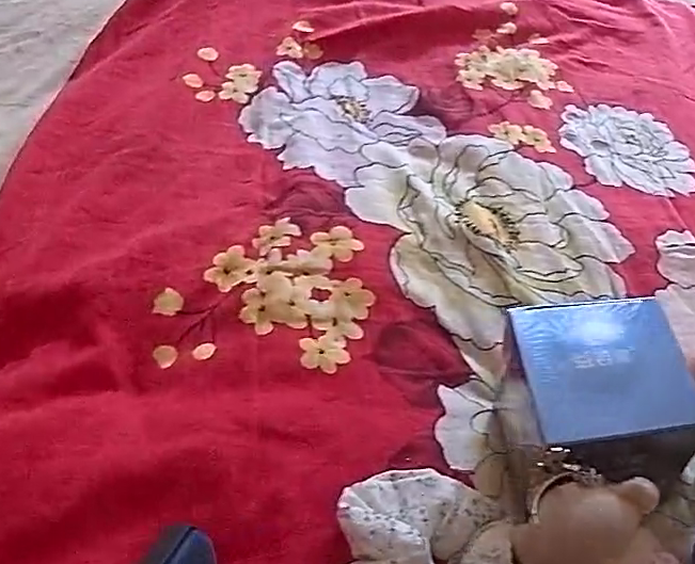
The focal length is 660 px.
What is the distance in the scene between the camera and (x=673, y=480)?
25.6 cm

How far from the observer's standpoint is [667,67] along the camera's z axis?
0.533m

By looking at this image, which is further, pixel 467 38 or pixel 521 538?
pixel 467 38

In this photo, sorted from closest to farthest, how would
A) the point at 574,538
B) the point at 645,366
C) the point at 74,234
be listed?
1. the point at 574,538
2. the point at 645,366
3. the point at 74,234

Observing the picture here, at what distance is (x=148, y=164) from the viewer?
16.05 inches

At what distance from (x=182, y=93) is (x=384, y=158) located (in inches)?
6.29

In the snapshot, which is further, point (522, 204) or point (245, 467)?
point (522, 204)

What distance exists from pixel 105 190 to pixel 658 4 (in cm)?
59.4

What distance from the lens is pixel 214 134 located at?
0.436 m

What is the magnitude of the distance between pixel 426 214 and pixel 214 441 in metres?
0.188

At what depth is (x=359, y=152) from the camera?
435 mm

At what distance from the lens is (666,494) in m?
0.267

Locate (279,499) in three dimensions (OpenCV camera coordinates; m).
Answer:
(-0.031, 0.093, 0.271)

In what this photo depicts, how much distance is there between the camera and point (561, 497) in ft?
0.755

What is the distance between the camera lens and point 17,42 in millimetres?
538

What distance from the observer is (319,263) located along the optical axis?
36.1cm

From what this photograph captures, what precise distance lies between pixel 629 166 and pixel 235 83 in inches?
11.63

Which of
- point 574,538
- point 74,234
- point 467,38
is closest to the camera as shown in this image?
point 574,538

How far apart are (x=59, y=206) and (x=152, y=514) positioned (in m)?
0.208

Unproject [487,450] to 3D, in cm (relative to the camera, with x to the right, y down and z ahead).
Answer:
(6.7, 8.1, 30.3)

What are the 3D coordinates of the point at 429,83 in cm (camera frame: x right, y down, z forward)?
(5.9, -15.4, 48.9)

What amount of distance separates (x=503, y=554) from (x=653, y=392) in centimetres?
9.0
